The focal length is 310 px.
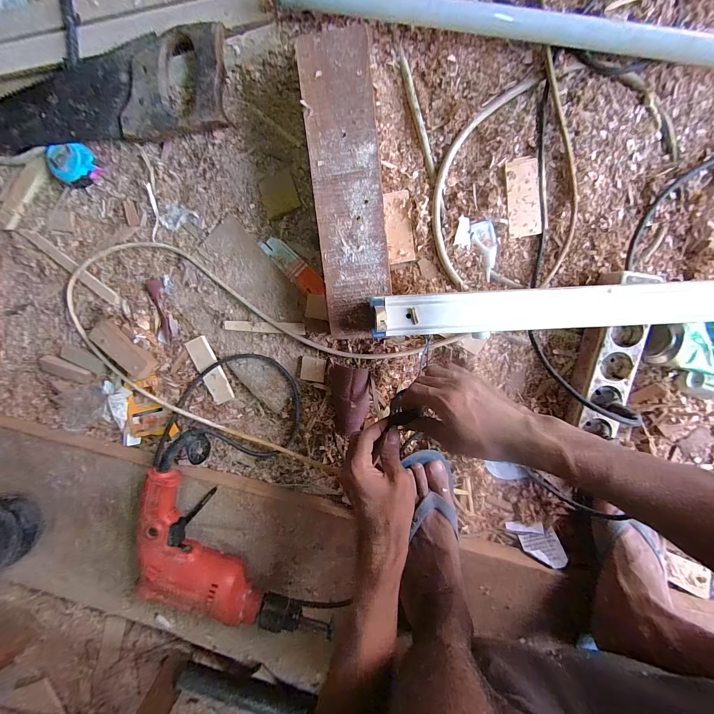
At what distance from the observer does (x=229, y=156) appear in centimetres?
45.3

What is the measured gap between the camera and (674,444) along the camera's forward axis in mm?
427

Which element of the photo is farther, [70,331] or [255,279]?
[70,331]

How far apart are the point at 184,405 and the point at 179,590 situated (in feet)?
0.83

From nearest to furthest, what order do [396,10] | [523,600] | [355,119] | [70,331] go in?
1. [355,119]
2. [396,10]
3. [523,600]
4. [70,331]

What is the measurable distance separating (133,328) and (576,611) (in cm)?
76.2

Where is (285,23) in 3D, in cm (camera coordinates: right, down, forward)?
(-9.3, -43.7, 40.7)

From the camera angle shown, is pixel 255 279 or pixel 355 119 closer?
pixel 355 119

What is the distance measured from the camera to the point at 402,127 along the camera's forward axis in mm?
431

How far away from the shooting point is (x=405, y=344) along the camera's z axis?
17.46 inches

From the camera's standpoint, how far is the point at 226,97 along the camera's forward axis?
443mm

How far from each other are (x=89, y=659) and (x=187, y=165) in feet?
3.00

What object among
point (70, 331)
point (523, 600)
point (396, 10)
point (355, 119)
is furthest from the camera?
point (70, 331)

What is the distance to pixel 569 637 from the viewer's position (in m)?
0.42

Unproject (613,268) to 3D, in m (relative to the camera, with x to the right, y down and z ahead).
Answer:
(0.337, -0.116, 0.409)

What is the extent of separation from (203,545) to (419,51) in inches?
29.99

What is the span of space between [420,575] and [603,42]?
2.158 ft

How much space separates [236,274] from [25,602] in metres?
0.72

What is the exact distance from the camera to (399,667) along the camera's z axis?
27.8 cm

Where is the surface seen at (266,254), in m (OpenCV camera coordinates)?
(-0.135, -0.153, 0.464)

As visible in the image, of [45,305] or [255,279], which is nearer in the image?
[255,279]

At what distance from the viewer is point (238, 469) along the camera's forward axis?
0.50 metres

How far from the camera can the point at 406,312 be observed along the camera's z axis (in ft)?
1.16
